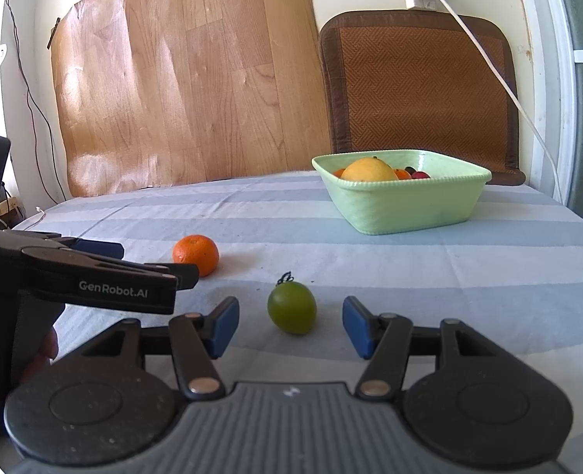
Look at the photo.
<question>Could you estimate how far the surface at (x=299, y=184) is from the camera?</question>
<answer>47.3 cm</answer>
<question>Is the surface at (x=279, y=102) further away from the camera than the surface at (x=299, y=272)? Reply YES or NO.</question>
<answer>YES</answer>
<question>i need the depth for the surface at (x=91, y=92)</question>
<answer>55.3 cm</answer>
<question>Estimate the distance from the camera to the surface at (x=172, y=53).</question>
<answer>49.0 cm</answer>
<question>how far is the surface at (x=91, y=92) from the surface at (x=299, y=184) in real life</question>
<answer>61.6 cm</answer>
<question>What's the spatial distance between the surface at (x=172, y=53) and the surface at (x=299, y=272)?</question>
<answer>56.1 cm</answer>
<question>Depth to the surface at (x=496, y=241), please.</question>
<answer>22.1 cm</answer>
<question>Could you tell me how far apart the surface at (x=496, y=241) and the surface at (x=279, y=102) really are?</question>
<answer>44.1 cm</answer>
